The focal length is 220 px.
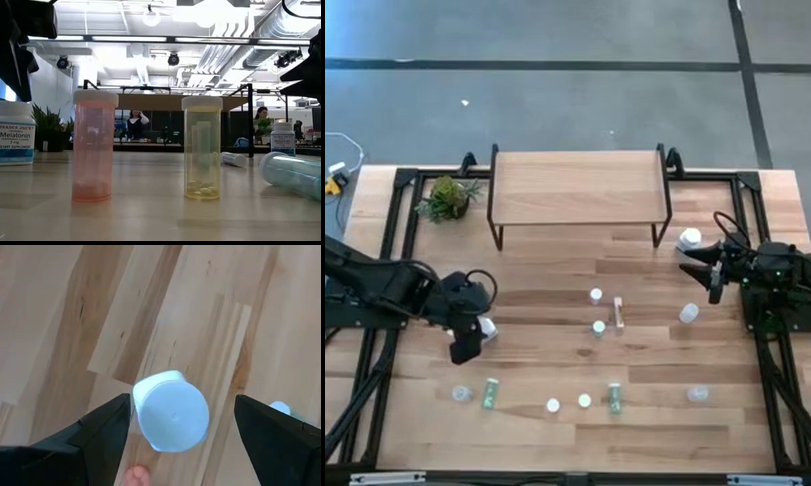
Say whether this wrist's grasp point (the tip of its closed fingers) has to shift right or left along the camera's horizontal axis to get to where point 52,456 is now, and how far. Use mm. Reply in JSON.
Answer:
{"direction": "left", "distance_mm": 36}

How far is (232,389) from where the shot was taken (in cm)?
20.9

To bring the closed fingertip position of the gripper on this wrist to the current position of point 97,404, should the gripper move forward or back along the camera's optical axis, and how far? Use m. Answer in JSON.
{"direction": "forward", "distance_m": 0.084}

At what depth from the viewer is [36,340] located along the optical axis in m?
0.19

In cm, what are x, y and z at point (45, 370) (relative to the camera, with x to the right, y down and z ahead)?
(-10.0, 0.4, 19.1)

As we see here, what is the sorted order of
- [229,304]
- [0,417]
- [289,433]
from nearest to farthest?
[289,433] < [0,417] < [229,304]

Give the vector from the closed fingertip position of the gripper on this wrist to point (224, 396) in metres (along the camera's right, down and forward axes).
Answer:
(0.048, 0.010, 0.099)

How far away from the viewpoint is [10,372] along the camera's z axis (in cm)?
18.8

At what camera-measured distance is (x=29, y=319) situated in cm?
19.3

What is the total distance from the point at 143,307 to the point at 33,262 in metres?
0.10

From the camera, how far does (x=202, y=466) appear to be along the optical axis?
7.87 inches

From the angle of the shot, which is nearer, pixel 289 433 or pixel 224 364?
pixel 289 433

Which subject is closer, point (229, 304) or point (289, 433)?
point (289, 433)

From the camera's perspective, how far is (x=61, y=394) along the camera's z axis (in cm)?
19.1

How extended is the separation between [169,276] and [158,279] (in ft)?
0.04

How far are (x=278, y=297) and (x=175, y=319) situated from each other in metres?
0.11

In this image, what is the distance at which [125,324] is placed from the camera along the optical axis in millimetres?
203

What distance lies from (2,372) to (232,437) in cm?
21.4

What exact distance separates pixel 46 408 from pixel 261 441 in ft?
0.57

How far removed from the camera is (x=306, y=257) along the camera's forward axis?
0.23 m

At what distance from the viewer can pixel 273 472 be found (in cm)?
7.5

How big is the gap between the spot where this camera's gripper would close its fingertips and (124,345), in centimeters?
11.0

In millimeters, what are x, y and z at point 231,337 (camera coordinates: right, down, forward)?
(71, -28, 213)

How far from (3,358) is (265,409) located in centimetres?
20.6

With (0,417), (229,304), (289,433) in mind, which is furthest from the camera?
(229,304)

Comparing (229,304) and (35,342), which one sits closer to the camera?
(35,342)

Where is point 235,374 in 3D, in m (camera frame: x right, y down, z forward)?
(0.074, 0.008, 0.211)
